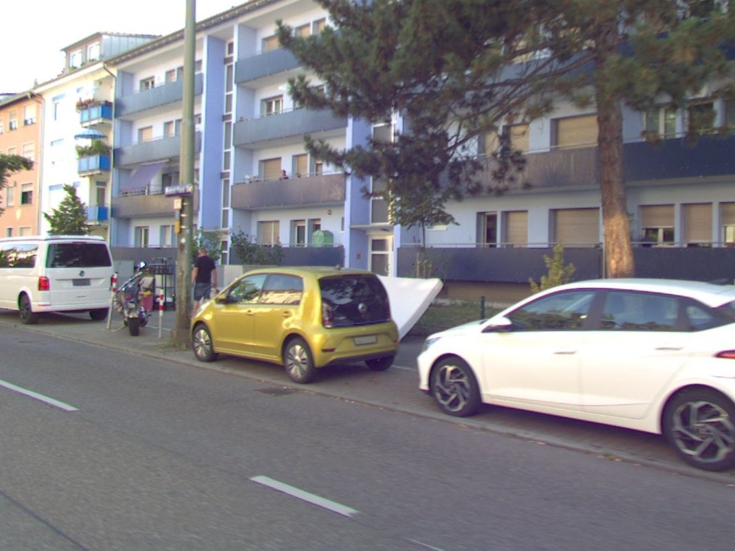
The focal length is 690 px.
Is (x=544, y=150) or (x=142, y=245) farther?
(x=142, y=245)

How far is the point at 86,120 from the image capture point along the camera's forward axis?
40.1m

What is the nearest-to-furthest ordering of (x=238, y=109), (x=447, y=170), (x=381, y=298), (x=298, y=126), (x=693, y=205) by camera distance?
1. (x=381, y=298)
2. (x=447, y=170)
3. (x=693, y=205)
4. (x=298, y=126)
5. (x=238, y=109)

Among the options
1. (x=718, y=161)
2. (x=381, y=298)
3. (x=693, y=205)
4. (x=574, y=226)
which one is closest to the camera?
(x=381, y=298)

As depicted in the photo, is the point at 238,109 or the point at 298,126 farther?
the point at 238,109

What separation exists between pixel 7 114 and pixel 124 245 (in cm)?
1970

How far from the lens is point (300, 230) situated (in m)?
29.7

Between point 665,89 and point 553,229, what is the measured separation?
40.3 ft

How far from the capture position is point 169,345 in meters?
12.3

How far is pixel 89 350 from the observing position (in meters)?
12.8

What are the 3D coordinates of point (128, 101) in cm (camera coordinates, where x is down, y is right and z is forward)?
(-987, -1385, 3978)

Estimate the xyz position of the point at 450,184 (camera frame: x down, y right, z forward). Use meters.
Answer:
(-1.98, 1.85, 15.22)

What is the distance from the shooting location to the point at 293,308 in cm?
908

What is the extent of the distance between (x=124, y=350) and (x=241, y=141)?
62.3ft

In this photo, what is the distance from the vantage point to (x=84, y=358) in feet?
37.8

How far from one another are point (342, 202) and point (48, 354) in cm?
1532

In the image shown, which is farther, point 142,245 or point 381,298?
point 142,245

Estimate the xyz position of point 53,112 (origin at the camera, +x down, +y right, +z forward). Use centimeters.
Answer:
(-1055, -2075, 4551)

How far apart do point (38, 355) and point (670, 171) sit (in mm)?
14858

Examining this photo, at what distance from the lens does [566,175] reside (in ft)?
63.0

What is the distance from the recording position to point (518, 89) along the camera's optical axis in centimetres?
1146

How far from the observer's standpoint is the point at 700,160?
54.7ft

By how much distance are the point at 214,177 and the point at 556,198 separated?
18.2 meters
